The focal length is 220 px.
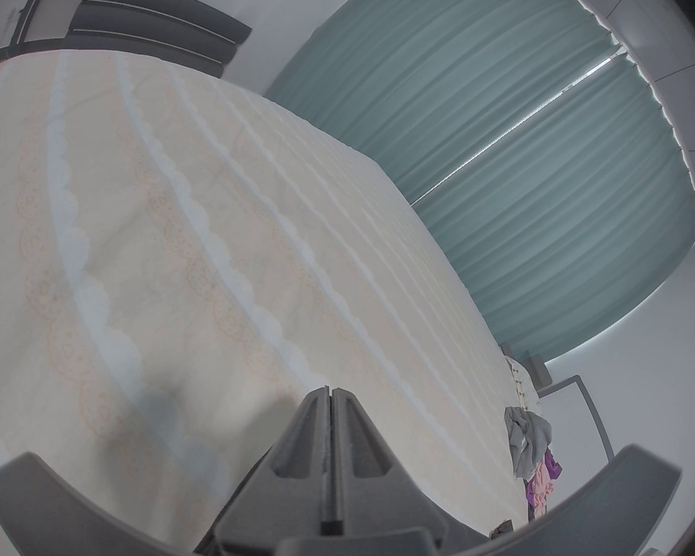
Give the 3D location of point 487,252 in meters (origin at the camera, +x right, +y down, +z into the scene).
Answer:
(0.983, -0.183, 1.389)

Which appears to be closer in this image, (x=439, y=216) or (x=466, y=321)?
(x=466, y=321)

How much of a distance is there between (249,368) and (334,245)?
173mm

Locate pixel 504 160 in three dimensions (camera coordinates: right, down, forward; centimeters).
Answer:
(105.2, -77.5, 116.7)

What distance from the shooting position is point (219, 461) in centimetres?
6.9

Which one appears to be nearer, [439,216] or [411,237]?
[411,237]

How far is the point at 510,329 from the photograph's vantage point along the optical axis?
1496mm

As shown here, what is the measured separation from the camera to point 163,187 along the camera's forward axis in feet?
0.371

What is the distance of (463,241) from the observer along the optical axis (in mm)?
1428

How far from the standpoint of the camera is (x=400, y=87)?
126.9 cm

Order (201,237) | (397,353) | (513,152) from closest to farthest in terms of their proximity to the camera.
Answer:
(201,237), (397,353), (513,152)

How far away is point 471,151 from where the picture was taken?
124.4cm

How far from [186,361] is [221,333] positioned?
0.081 feet

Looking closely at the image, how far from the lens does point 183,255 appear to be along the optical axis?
4.22 inches

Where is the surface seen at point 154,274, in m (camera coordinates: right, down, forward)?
(-0.100, -0.002, 0.089)

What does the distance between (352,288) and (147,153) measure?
224 mm

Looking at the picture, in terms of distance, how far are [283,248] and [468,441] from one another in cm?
36.3

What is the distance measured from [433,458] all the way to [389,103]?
1880mm

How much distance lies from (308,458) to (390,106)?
6.123ft

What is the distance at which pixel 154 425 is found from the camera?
0.058 m

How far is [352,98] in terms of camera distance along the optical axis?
1410mm

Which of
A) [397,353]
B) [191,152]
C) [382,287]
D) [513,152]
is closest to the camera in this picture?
[191,152]

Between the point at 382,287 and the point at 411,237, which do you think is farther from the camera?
the point at 411,237
